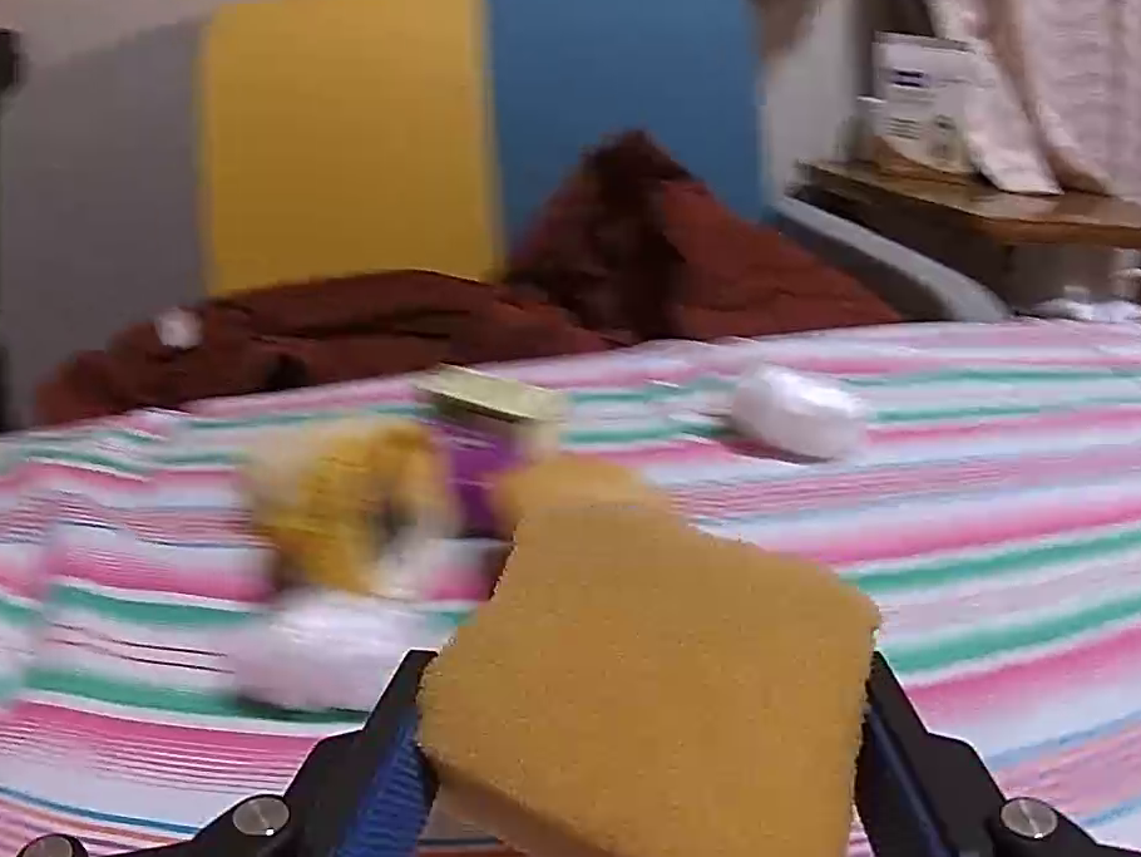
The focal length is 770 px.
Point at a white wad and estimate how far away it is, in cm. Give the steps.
Position in the image: (798, 412)
Edges: (733, 397), (865, 430)
Span in the image = √((865 - 733)² + (430 - 397)²) = 136 px
Physical span ≈ 6.6 cm
Depth = focal length · physical span / span in the image = 770 · 6.6 / 136 = 37.4 cm
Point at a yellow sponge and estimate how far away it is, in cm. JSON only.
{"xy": [660, 713], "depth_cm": 9.8}
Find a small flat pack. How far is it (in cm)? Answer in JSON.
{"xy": [497, 399], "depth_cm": 36.1}
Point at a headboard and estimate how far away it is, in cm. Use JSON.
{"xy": [359, 123], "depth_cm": 86.2}
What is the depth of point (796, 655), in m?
0.105
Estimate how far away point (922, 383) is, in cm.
44.7
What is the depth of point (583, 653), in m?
0.106
